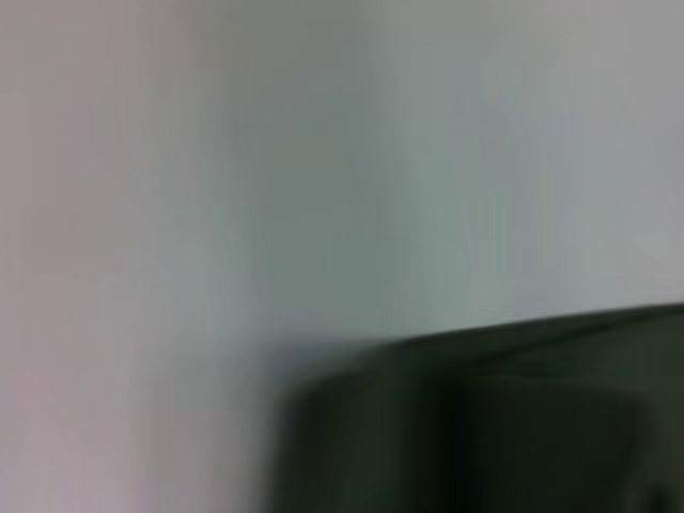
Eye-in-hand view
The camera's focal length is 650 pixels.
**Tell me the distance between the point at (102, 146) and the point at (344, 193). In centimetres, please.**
The distance is about 11.4 centimetres.

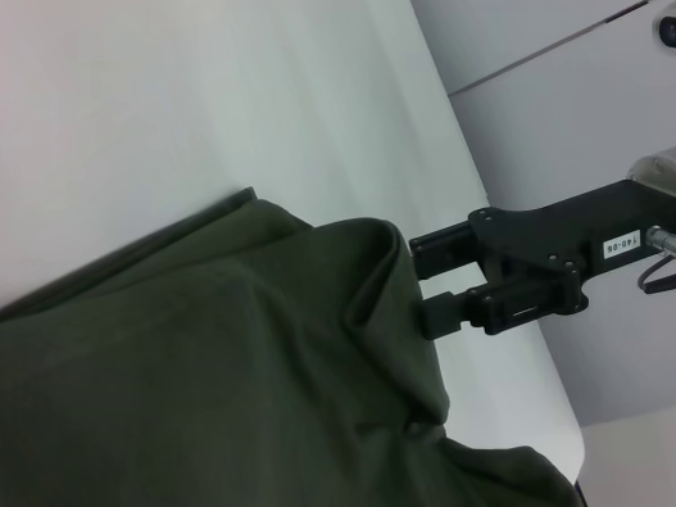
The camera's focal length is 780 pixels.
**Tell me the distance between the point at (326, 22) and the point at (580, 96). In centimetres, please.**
The distance is about 31.0 centimetres.

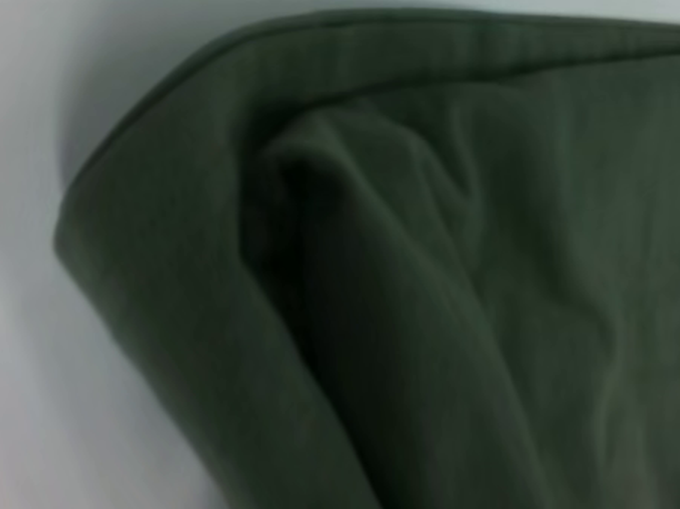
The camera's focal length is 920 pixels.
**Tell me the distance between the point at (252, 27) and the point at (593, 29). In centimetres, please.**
The distance is about 12.6 centimetres.

